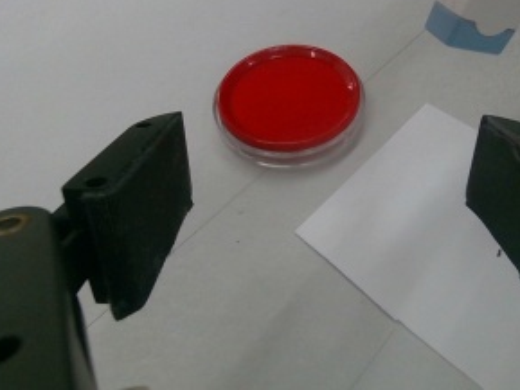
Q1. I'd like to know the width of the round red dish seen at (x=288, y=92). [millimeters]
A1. 76 millimeters

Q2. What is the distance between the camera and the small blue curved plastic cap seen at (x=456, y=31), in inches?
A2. 4.2 inches

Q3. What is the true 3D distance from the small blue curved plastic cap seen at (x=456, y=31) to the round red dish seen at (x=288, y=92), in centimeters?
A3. 11.6 centimeters

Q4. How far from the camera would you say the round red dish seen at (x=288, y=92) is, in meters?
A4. 0.210 meters

